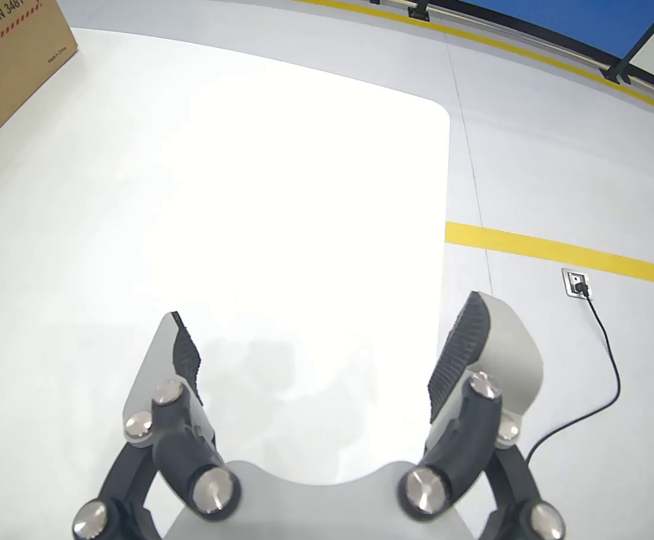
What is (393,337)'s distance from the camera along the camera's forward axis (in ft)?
0.769

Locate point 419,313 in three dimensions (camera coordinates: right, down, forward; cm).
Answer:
(8.0, 4.0, 24.5)

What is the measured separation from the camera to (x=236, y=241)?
262 mm

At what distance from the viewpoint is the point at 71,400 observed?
0.198m

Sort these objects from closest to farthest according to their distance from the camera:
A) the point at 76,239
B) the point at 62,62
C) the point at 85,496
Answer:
the point at 85,496, the point at 76,239, the point at 62,62

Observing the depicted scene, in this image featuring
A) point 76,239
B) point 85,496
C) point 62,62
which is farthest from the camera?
point 62,62

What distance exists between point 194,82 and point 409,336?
385mm

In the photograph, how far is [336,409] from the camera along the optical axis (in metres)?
0.209

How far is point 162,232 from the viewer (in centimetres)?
26.0

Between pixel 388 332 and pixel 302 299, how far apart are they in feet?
0.253

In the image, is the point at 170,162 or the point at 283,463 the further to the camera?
the point at 170,162

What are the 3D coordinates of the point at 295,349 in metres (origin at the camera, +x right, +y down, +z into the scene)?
(-0.025, 0.065, 0.225)

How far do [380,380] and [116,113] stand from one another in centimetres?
39.5

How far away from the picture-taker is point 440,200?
0.981 ft

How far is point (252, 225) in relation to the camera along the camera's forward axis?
270 mm

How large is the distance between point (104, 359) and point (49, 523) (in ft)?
0.358

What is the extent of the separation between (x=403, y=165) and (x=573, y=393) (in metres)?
0.929

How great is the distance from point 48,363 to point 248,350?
0.490 ft

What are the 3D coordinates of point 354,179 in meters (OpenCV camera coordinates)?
(0.028, -0.092, 0.302)

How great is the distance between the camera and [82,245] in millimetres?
249

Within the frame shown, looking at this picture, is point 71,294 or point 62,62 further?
point 62,62

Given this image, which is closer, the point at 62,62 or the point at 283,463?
the point at 283,463

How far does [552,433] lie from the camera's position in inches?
28.35
